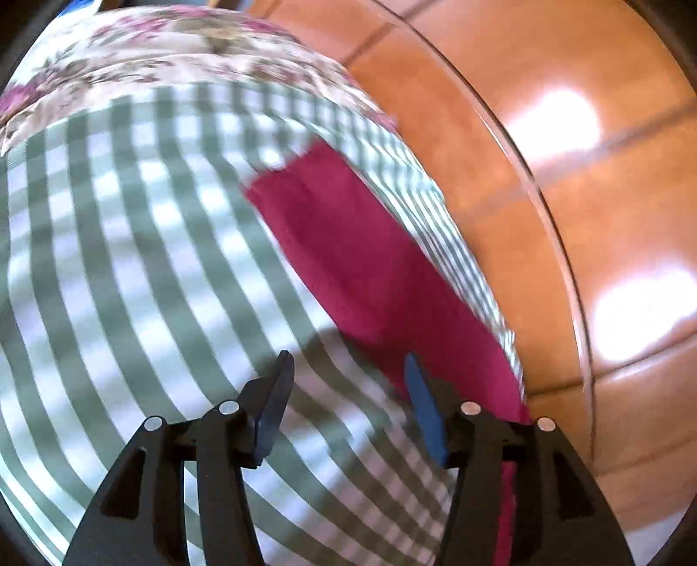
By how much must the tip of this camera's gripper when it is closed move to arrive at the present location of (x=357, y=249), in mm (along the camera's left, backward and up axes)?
(-8, -39, 62)

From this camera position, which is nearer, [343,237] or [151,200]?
[151,200]

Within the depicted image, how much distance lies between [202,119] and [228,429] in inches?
5.84

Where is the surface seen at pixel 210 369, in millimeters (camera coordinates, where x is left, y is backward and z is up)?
(53, -93, -30)

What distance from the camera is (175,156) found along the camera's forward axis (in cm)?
9.8

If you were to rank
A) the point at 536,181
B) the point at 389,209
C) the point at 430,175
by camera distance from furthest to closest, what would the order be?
the point at 430,175
the point at 536,181
the point at 389,209

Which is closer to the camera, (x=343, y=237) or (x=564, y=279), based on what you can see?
(x=343, y=237)

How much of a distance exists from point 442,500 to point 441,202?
1.262ft

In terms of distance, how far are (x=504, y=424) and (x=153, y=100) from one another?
210mm

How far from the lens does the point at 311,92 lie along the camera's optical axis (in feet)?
0.65

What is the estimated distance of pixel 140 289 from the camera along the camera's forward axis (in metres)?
0.08

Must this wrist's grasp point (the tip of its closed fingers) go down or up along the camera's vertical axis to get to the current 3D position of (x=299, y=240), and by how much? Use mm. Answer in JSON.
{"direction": "up", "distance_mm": 62}

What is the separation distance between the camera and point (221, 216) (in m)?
0.11

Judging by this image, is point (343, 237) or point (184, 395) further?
point (343, 237)

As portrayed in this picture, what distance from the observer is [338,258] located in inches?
6.14

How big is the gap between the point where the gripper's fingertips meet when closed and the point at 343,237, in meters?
0.08

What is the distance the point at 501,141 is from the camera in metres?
0.33

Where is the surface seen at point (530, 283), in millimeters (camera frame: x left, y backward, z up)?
(-329, -395, 16)

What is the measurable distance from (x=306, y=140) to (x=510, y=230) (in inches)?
14.89

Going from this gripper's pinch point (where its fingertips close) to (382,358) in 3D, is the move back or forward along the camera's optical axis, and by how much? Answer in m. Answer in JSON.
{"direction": "forward", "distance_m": 0.028}

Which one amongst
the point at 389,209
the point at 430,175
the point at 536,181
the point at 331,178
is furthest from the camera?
the point at 430,175

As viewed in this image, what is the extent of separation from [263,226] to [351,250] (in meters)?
0.06

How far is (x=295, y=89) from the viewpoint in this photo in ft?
0.58

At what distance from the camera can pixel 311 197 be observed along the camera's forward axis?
15.6cm

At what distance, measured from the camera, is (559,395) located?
0.41 metres

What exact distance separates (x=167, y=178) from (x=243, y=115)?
70 mm

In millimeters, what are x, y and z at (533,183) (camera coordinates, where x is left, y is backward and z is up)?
(-305, -329, 177)
